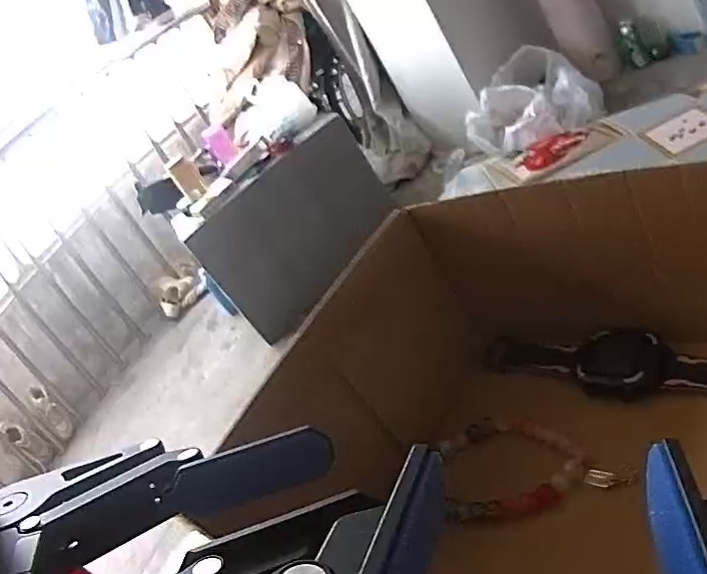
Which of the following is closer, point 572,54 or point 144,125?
point 572,54

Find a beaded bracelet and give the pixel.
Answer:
[533,470]

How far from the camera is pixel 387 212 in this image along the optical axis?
70.94 inches

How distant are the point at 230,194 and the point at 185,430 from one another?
66.2 cm

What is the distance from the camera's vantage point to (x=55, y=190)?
7.688ft

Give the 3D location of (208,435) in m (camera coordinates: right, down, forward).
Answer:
(-0.407, 0.384, 1.609)

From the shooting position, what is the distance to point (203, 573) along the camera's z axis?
128 millimetres

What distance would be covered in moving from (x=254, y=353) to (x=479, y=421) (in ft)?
4.933

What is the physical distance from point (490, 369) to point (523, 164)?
0.279 meters

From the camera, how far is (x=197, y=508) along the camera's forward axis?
188mm

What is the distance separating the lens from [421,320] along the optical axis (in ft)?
1.211

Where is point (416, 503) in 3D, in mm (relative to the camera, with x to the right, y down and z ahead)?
(9, 37, 100)

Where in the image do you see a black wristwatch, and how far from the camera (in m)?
(633, 368), 0.291 m

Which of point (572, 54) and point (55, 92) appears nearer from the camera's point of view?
point (572, 54)

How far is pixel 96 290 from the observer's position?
8.083 ft

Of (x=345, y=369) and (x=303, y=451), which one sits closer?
(x=303, y=451)

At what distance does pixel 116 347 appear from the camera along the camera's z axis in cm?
250.5

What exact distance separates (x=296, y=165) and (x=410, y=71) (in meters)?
0.574

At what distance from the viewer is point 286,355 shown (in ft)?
1.006
